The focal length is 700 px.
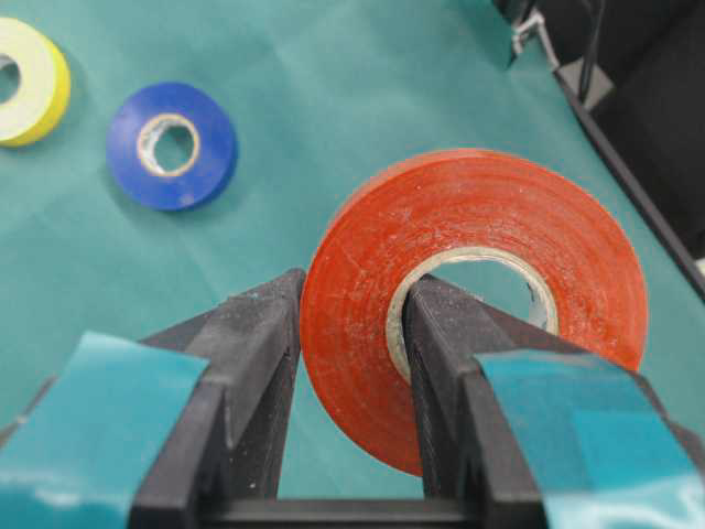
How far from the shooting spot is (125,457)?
0.07 m

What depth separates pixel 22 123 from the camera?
0.43 metres

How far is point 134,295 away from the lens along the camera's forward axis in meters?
0.43

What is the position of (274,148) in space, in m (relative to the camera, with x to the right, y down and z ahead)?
(-0.044, -0.070, 0.427)

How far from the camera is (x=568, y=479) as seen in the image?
0.229ft

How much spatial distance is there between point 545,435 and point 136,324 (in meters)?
0.39

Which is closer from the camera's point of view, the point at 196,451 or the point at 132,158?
the point at 196,451

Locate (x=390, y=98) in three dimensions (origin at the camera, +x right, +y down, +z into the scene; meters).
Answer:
(0.026, -0.099, 0.422)

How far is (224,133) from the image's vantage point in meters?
0.41

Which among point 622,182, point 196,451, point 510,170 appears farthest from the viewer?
point 622,182

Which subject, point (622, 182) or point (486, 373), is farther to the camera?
point (622, 182)

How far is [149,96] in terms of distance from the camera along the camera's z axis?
0.42m

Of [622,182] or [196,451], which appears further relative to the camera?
[622,182]

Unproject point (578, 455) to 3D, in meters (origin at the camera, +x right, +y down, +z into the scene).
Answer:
(0.024, 0.020, 0.073)

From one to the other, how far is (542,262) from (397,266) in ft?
0.10

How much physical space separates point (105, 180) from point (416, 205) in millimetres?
342

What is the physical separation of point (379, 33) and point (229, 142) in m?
0.11

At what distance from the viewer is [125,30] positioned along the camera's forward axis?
440 millimetres

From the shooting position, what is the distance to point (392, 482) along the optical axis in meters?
0.41

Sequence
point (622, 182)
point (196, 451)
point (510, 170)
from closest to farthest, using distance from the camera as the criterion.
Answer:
point (196, 451)
point (510, 170)
point (622, 182)

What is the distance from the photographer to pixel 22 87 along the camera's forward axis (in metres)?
0.43

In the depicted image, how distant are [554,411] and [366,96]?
1.188ft

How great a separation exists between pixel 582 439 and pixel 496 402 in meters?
0.01
